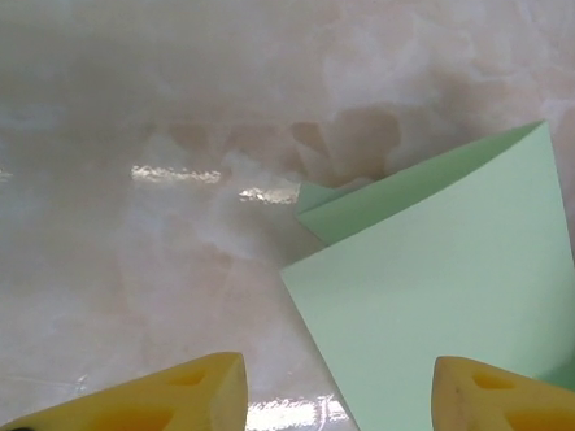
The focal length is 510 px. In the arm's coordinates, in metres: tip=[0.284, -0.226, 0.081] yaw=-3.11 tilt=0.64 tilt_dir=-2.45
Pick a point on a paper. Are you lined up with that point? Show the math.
Paper: pixel (449, 278)
Spot straight below the gripper: (226, 291)
Error right in the image ~ 0.058 m
Error up in the image ~ 0.004 m
Image right, in the arm's axes = (cos(yaw), sin(yaw)) = (cos(-3.11), sin(-3.11)) = (-1.000, -0.032)
Image up, in the arm's axes = (-sin(yaw), cos(yaw)) = (0.032, -1.000)
Move = error right * image right + error up * image up = 0.058 * (-1.000, -0.032) + 0.004 * (0.032, -1.000) = (-0.058, -0.006) m
New position = tip + move = (0.284, -0.226) + (-0.058, -0.006) = (0.226, -0.232) m
Length of the move = sqrt((-0.058)**2 + (-0.006)**2) = 0.058 m
Lined up (within 0.02 m)? 0.058 >= 0.02, so no
